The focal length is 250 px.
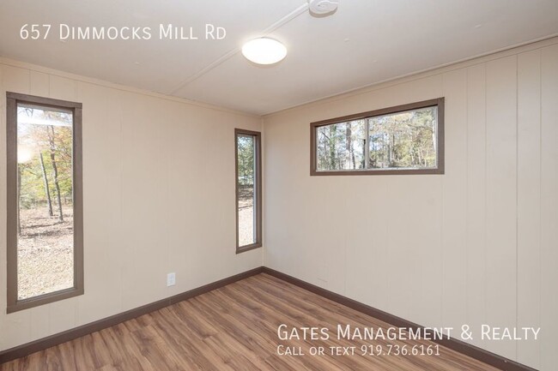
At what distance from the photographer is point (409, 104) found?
2428mm

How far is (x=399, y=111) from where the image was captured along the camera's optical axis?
2520 mm

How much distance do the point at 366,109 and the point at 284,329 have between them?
2.46 m

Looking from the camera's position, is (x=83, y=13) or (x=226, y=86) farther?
(x=226, y=86)

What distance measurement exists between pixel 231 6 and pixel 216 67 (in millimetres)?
831

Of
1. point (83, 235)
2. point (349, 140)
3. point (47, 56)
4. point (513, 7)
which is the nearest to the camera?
point (513, 7)

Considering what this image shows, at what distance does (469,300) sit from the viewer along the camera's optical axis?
212 centimetres

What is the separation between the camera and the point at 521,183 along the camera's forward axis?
1885 millimetres

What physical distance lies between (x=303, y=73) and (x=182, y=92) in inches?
55.9

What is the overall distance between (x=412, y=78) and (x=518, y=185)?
1261 millimetres

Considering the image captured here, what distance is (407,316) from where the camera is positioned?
2469 millimetres

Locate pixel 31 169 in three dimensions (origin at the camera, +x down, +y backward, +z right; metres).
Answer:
(-0.14, -2.21, -2.18)

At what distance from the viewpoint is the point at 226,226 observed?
3.56 meters

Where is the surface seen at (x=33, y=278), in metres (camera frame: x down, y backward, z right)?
(0.82, -2.21, -2.16)

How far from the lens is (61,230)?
2350 millimetres

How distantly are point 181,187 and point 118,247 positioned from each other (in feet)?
3.00

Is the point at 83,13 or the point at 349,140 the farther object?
the point at 349,140

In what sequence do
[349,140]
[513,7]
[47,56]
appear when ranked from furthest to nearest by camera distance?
[349,140]
[47,56]
[513,7]

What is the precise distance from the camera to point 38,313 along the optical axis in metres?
2.16

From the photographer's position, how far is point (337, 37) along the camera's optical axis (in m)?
1.73

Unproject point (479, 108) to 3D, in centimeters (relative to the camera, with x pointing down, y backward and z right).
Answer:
(-63, -206, 164)

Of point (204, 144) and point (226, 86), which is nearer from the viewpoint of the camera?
point (226, 86)

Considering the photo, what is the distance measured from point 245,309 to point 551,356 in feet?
8.43
